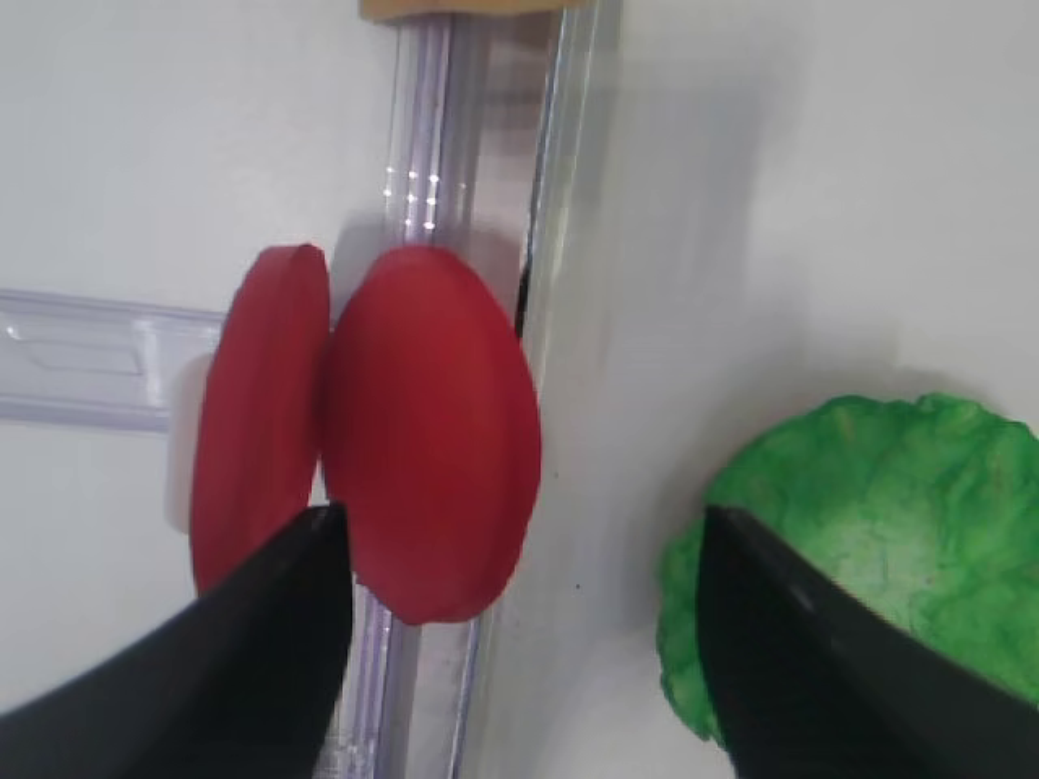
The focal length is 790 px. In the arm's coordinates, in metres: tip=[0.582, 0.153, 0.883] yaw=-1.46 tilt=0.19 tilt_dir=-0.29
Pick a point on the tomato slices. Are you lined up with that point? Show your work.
Tomato slices: at (432, 430)
Spot straight below the gripper: (515, 480)
Gap right in the picture ~ -0.015 m
Gap up in the picture ~ 0.007 m
Picture right, in the arm's axes = (cos(yaw), sin(yaw)) = (cos(-1.46), sin(-1.46)) = (0.111, -0.994)
Picture up, in the arm's axes = (-sin(yaw), cos(yaw)) = (0.994, 0.111)
Move = gap right * picture right + gap up * picture up = -0.015 * (0.111, -0.994) + 0.007 * (0.994, 0.111) = (0.005, 0.016) m
Goal = tip + move = (0.582, 0.153) + (0.005, 0.016) = (0.587, 0.169) m
Distance to move = sqrt(0.005**2 + 0.016**2) = 0.017 m
Lined up (within 0.02 m)? 0.017 < 0.02, so yes
